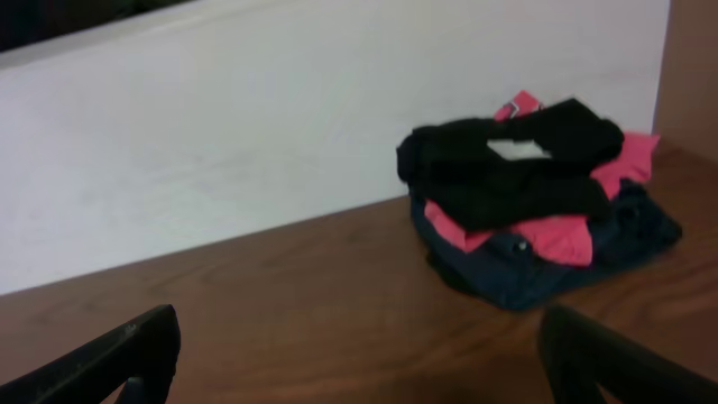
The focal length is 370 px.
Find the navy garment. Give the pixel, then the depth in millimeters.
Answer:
[539,275], 367 millimeters

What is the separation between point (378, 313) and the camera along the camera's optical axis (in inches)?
17.23

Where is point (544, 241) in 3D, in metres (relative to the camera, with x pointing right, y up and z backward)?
(0.188, -0.041, -0.360)

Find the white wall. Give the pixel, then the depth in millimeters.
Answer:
(224, 134), 581 millimeters

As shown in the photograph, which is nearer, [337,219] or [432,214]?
[432,214]

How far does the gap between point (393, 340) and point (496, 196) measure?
19.0 cm

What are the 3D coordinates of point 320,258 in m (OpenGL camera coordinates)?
(-0.054, -0.089, -0.559)

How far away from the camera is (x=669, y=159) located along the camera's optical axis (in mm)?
566

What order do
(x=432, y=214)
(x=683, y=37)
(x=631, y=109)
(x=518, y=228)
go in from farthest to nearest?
(x=631, y=109)
(x=683, y=37)
(x=432, y=214)
(x=518, y=228)

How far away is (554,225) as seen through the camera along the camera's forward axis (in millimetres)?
363

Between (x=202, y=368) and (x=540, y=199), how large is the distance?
16.56 inches

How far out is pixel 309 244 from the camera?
0.60 metres

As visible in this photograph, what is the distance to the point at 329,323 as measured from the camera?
443mm

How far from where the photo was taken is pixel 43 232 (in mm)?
640

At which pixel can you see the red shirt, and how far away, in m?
(561, 235), 0.357 m

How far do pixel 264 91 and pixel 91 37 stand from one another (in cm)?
25.0

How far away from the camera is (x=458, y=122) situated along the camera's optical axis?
1.546 feet

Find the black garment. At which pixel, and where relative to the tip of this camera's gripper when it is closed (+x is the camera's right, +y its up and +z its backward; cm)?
(482, 184), offset (13.2, 5.1, -28.0)

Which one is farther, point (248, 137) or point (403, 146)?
point (248, 137)

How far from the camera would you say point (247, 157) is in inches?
23.73

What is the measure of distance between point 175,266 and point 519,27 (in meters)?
0.68
